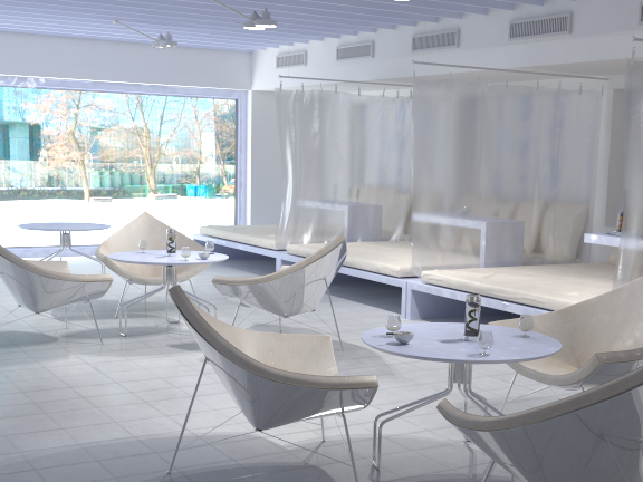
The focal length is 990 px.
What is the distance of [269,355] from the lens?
4317mm

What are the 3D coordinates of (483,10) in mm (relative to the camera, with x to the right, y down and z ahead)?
(1362, -1924, 8362)

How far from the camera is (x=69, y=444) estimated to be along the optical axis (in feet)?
14.1

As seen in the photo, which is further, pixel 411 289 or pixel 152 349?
pixel 411 289

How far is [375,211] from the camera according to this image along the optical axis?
10121 mm

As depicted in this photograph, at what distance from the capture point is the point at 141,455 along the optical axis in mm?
4160

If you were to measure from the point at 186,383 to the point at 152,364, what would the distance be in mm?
541

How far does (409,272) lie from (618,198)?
2162 millimetres

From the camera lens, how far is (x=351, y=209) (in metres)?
9.92

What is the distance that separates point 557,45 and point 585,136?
45.0 inches

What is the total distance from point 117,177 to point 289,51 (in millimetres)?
3366

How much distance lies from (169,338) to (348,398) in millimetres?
3283

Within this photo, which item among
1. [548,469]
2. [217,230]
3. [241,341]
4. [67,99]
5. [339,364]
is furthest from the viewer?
[67,99]

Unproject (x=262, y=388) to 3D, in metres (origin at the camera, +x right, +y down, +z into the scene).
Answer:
(-0.21, 0.54, 3.62)

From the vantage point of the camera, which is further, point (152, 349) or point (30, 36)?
point (30, 36)

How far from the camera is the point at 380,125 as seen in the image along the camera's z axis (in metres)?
10.1

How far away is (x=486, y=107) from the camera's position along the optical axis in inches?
311

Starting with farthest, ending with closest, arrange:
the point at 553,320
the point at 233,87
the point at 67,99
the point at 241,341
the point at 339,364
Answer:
the point at 67,99 → the point at 233,87 → the point at 339,364 → the point at 553,320 → the point at 241,341

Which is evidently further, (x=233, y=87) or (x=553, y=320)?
(x=233, y=87)

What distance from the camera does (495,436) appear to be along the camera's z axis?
116 inches

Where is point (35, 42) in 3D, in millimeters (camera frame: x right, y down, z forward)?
(-3104, -2142, 11104)

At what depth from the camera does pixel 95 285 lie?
6370 millimetres

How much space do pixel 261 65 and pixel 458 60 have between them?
12.9 feet
